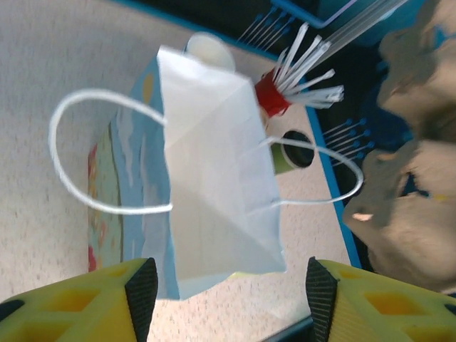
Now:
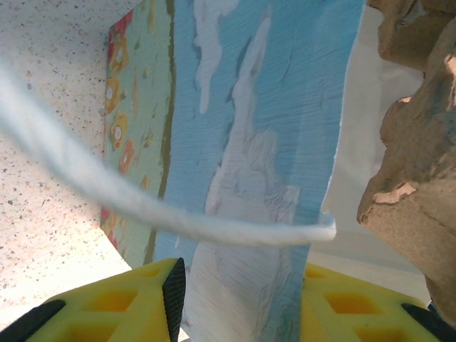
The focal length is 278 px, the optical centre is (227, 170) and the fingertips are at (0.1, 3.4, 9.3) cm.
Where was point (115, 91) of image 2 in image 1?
[93, 192]
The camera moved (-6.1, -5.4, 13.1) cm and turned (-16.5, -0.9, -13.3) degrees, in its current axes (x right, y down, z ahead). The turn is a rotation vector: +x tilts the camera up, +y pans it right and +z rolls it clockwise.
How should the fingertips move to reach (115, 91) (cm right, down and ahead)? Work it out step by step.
Same point in image 1: (93, 192)
Lens distortion: too large to triangulate
Estimated depth ≈ 24.7 cm
Right of the camera = (x - centre x) * depth / focal length = (115 - 227) * 24.7 / 278 = -10.0 cm
Down from the camera = (y - centre y) * depth / focal length = (91 - 170) * 24.7 / 278 = -7.0 cm
Offset = (right, down, depth) - fingertips = (-10.0, -7.0, 24.7) - (0.1, 3.4, 9.3) = (-10.1, -10.4, 15.4) cm
Between the fingers? no
